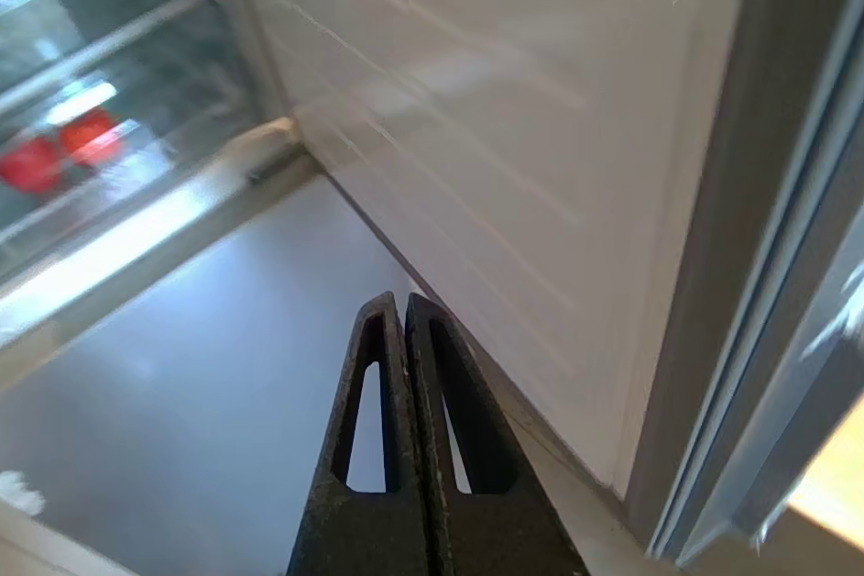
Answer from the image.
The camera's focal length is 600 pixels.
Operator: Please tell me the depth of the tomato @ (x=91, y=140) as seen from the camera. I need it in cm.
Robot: Around 67.2 cm.
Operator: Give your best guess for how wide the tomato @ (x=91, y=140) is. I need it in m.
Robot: Around 0.062 m.
